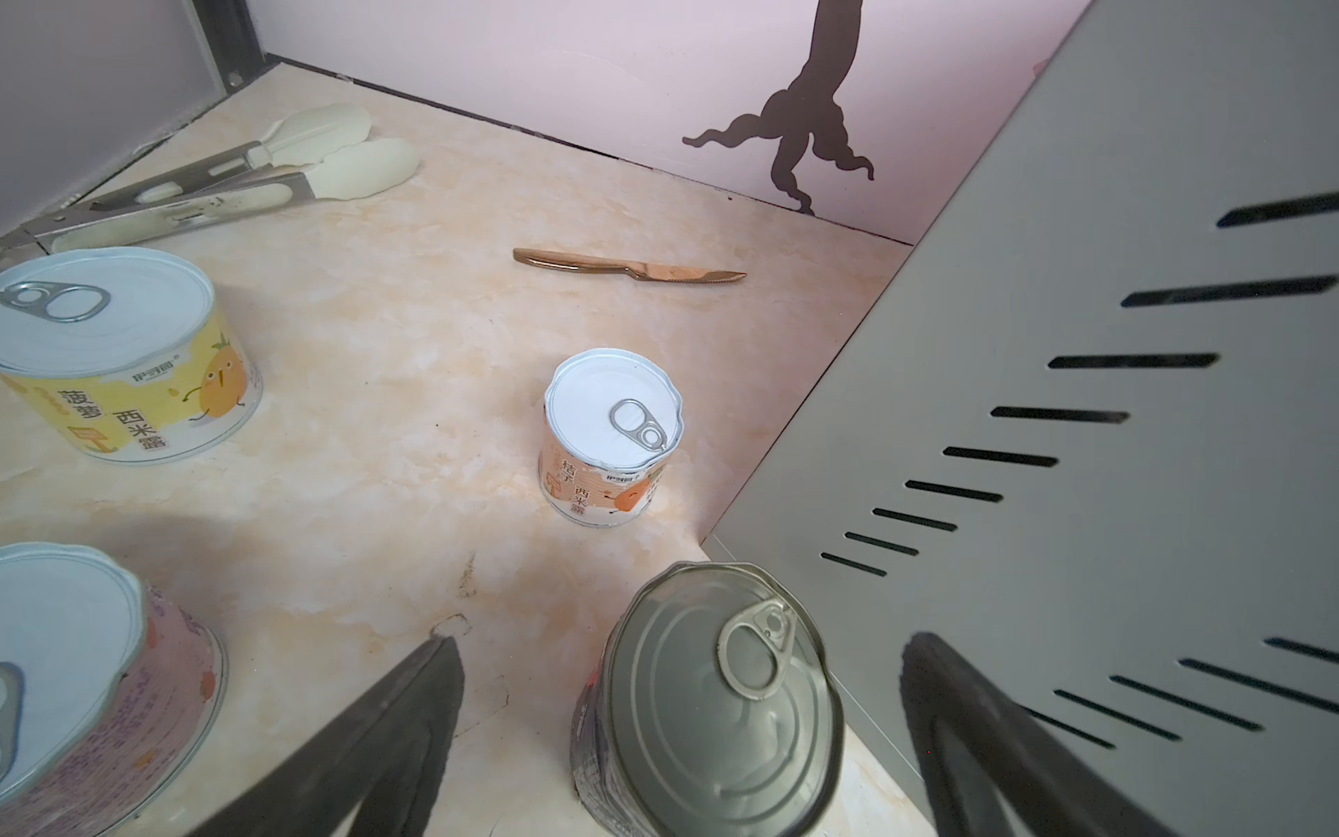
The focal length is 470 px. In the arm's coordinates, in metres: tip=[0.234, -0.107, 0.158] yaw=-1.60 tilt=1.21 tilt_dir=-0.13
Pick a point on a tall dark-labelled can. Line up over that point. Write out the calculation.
Tall dark-labelled can: at (708, 725)
Where the gripper would land: (628, 716)
Error right in the image ≈ 0.022 m
Error up in the image ≈ -0.001 m
Image right, in the arm's axes = (cos(yaw), sin(yaw)) = (cos(-1.60), sin(-1.60)) = (-0.029, -1.000)
Image up, in the arm's axes = (-sin(yaw), cos(yaw)) = (1.000, -0.029)
Move = error right · image right + error up · image up = 0.022 · (-0.029, -1.000) + (-0.001) · (1.000, -0.029) = (-0.002, -0.022) m
Goal = tip + move = (0.234, -0.107) + (-0.002, -0.022) = (0.232, -0.129) m
Distance to move = √((-0.002)² + (-0.022)²) = 0.022 m
Lined up already (within 0.02 m)? 0.022 ≥ 0.02, so no
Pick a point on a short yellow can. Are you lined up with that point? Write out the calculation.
Short yellow can: at (123, 356)
Where the gripper would land: (628, 716)
Error right in the image ≈ -0.211 m
Error up in the image ≈ 0.117 m
Image right, in the arm's axes = (cos(yaw), sin(yaw)) = (cos(-1.60), sin(-1.60)) = (-0.029, -1.000)
Image up, in the arm's axes = (-sin(yaw), cos(yaw)) = (1.000, -0.029)
Move = error right · image right + error up · image up = -0.211 · (-0.029, -1.000) + 0.117 · (1.000, -0.029) = (0.123, 0.208) m
Goal = tip + move = (0.234, -0.107) + (0.123, 0.208) = (0.357, 0.101) m
Distance to move = √(0.123² + 0.208²) = 0.242 m
Lined up (within 0.02 m)? 0.242 ≥ 0.02, so no
